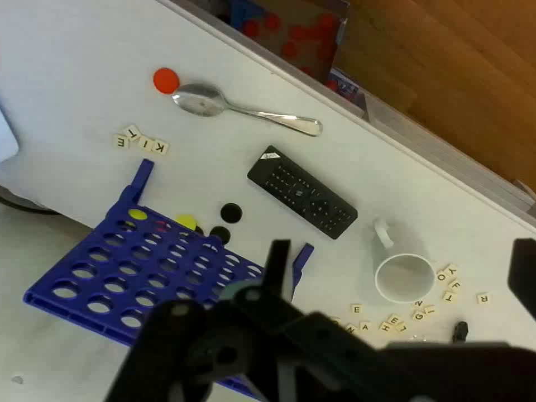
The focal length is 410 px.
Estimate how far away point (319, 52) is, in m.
0.898
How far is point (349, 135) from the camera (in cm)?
55.9
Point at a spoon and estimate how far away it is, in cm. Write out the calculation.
Position in the image: (255, 113)
Endpoints: (174, 91), (319, 134)
Apparent size = sqrt((319 - 174)^2 + (134 - 91)^2) = 151 px
Actual size: about 19.4 cm
Depth = focal length * actual size / apparent size = 410 * 19.4 / 151 = 52.7 cm
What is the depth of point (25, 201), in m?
0.634
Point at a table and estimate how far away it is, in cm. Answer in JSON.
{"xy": [484, 223], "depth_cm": 61.0}
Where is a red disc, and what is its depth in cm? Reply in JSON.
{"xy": [165, 81], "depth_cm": 53.4}
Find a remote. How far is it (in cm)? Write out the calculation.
Position in the image: (302, 192)
Endpoints: (257, 159), (347, 228)
Apparent size = sqrt((347 - 257)^2 + (228 - 159)^2) = 113 px
Actual size: about 16.1 cm
Depth = focal length * actual size / apparent size = 410 * 16.1 / 113 = 58.4 cm
